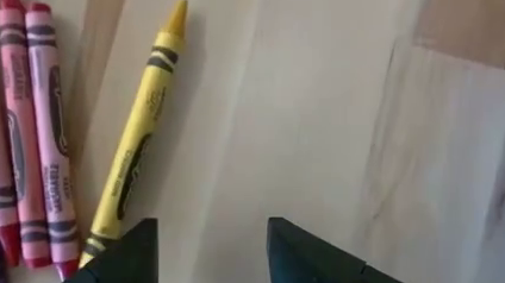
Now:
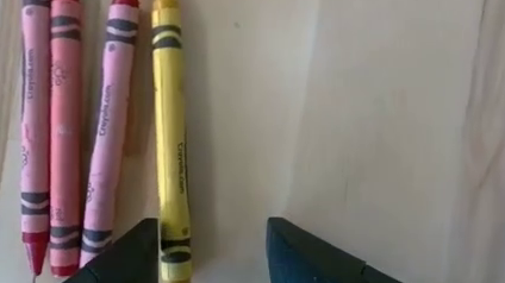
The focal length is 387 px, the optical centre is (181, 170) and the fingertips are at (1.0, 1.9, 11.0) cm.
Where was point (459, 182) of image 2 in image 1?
[358, 212]
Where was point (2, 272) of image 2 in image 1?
out of view
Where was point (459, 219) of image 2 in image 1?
[355, 244]
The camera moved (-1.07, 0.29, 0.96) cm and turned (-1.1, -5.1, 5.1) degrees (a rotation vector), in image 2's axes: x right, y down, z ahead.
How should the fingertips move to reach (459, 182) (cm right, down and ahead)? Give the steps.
In image 1: (358, 212)
Lens distortion: small
Without the rotation = (358, 212) rotated by (1.1, 5.1, -5.1) degrees = (404, 188)
Disparity in x = 404 - 459 = -55 px
Pixels from centre = 404 - 181 = 223 px
Depth = (focal length * move right - pixels from centre * move ahead) / disparity = (387 * (-1.07) - 223 * 0.96) / (-55) = (-414.09 - 214.08) / (-55) = -628.17 / (-55) = 11.4 cm
Right of the camera = (x - centre x) * depth / focal length = (459 - 181) * 11.4 / 387 = 8.2 cm
Down from the camera = (y - centre y) * depth / focal length = (182 - 170) * 11.4 / 387 = 0.4 cm
Offset = (right, down, depth) - fingertips = (8.2, 0.4, 11.4) - (1.0, 1.9, 11.0) = (7.2, -1.5, 0.4) cm
Is that point where the fingertips would close? no
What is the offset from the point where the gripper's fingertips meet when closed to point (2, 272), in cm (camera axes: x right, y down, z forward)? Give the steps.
In image 1: out of view, so can't triangulate
Depth: about 11.7 cm
Right of the camera = (x - centre x) * depth / focal length = (2 - 181) * 11.7 / 387 = -5.4 cm
Down from the camera = (y - centre y) * depth / focal length = (272 - 170) * 11.7 / 387 = 3.1 cm
Offset = (right, down, depth) - fingertips = (-5.4, 3.1, 11.7) - (1.0, 1.9, 11.0) = (-6.4, 1.2, 0.7) cm
Is that point where the fingertips would close? no
